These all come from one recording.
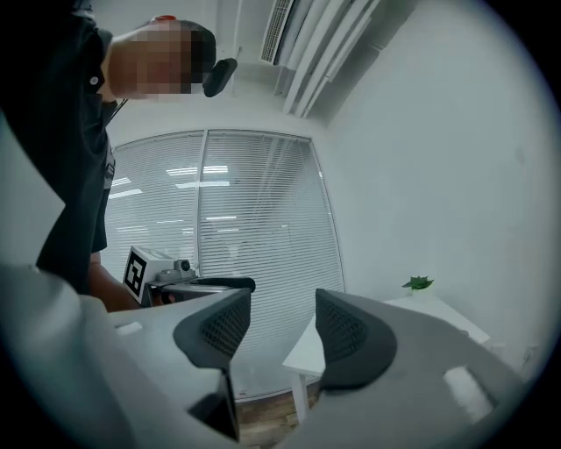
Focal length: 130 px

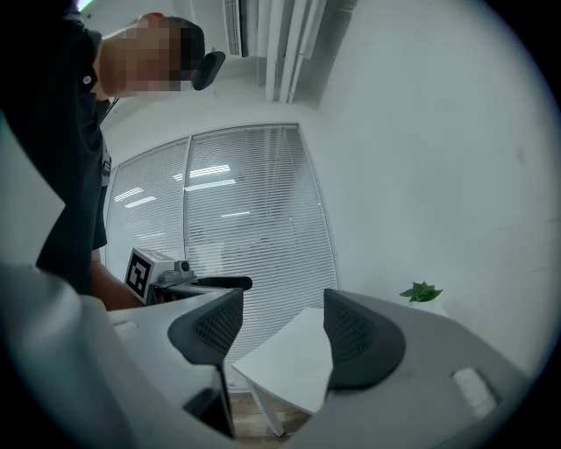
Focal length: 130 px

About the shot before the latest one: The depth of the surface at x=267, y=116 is 1.231 m.
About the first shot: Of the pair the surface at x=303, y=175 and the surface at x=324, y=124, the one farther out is the surface at x=324, y=124.
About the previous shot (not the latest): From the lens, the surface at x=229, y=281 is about 0.202 m away.
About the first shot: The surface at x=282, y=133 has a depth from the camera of 1.214 m.
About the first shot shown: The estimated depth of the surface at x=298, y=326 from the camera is 0.844 m.
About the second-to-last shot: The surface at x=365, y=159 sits 1.005 m from the camera.
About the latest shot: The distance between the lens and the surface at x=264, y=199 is 0.982 m.
